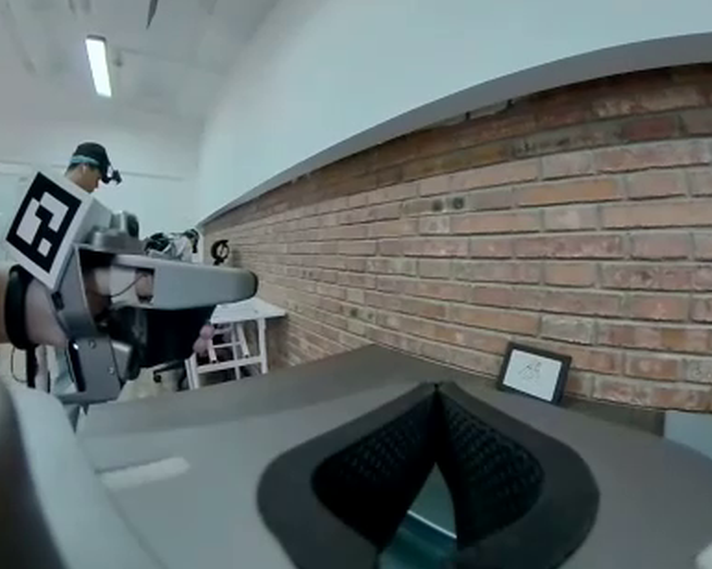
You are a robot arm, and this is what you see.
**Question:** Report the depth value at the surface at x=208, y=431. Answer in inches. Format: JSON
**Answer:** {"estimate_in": 19.3}

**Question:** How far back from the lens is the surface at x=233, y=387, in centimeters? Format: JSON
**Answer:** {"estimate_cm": 67.2}

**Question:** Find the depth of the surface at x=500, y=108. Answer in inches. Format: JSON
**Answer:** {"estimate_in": 20.3}

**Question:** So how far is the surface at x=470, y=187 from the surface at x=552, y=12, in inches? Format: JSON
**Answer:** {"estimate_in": 17.0}

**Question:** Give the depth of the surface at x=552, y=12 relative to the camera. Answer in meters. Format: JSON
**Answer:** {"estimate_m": 0.276}

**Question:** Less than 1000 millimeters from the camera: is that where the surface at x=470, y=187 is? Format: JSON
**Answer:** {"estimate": true}

